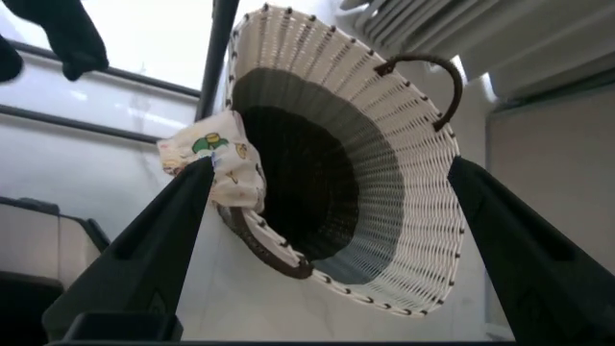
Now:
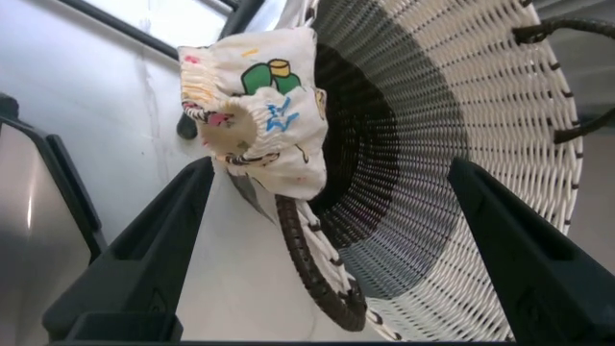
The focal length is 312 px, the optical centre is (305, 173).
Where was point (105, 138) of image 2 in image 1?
[123, 218]
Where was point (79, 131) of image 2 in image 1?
[103, 217]
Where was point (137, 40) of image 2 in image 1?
[134, 140]
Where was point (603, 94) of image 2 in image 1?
[527, 77]
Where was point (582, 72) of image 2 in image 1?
[501, 65]
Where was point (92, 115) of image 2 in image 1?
[111, 203]
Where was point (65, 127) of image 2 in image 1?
[93, 216]
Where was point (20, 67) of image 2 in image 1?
[56, 181]
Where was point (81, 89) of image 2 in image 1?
[99, 186]
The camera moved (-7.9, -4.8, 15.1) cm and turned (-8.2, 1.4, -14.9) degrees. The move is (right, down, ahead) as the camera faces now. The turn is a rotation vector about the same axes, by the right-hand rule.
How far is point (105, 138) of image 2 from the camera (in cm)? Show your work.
Match in image 1: (123, 218)
Lens distortion: small
Without the rotation = (123, 218) rotated by (8.2, -1.4, 14.9) degrees = (113, 124)
Shift in y = 124 - 138 = -14 px
Pixels from centre = 124 - 173 = -49 px
Depth = (focal length * move down - pixels from centre * move ahead) / shift = (312 * (-4.8) - (-49) * 15.1) / (-14) = (-1497.6 - (-739.9)) / (-14) = -757.7 / (-14) = 54.1 cm
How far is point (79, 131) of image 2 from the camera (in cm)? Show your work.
Match in image 1: (103, 217)
Lens distortion: small
Without the rotation = (103, 217) rotated by (8.2, -1.4, 14.9) degrees = (93, 118)
Shift in x = 93 - 79 = 14 px
Pixels from centre = 93 - 305 = -212 px
Depth = (focal length * move right - pixels from centre * move ahead) / shift = (312 * (-7.9) - (-212) * 15.1) / 14 = (-2464.8 - (-3201.2)) / 14 = 736.4 / 14 = 52.6 cm
